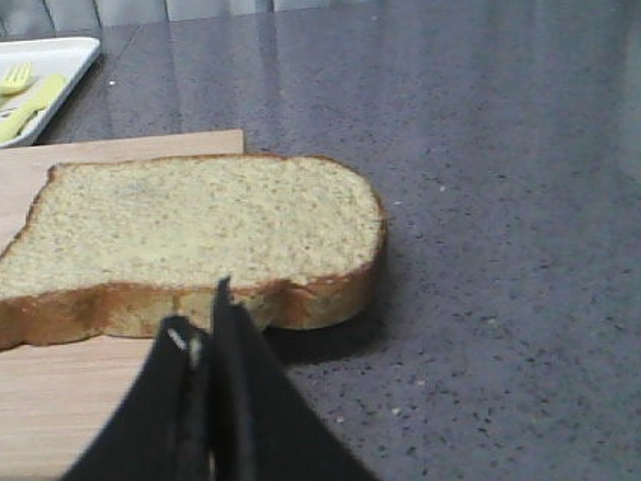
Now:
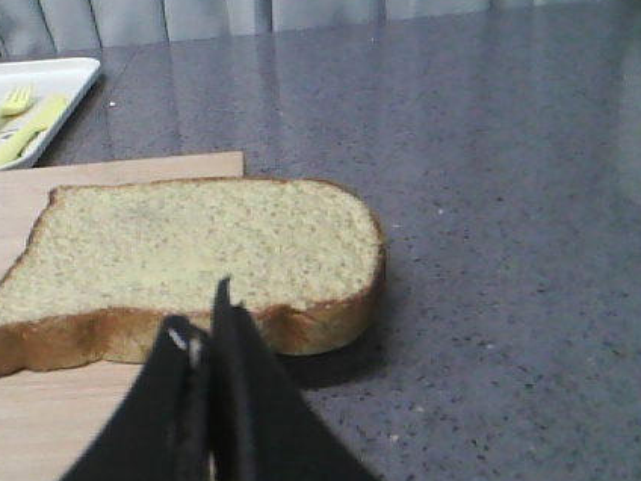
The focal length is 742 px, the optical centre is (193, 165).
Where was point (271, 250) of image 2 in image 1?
[272, 226]
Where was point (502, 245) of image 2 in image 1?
[504, 222]
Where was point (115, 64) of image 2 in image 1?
[115, 43]
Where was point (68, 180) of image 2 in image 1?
[68, 158]
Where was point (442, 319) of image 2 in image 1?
[443, 295]
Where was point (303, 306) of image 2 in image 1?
[303, 281]
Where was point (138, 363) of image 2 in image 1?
[138, 339]
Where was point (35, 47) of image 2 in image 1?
[34, 27]
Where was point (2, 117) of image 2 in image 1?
[1, 96]
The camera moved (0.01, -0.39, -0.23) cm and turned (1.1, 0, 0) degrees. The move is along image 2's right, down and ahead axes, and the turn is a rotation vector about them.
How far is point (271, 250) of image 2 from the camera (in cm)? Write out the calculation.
Same point in image 1: (272, 226)
Lens distortion: small
Without the rotation = (272, 226) rotated by (-1.1, 0, 0) degrees = (272, 240)
Parallax in y = 240 - 250 = -10 px
Pixels from centre = 240 - 165 = 75 px
Depth = (focal length * move down - pixels from centre * move ahead) / parallax = (742 * (-0.39) - 75 * (-0.23)) / (-10) = (-289.38 - (-17.25)) / (-10) = -272.13 / (-10) = 27.2 cm
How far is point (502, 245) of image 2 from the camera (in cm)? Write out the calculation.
Same point in image 1: (504, 222)
Lens distortion: small
Without the rotation = (504, 222) rotated by (-1.1, 0, 0) degrees = (505, 236)
Parallax in y = 236 - 245 = -9 px, too small to triangulate
Depth by eye ≈ 32.3 cm
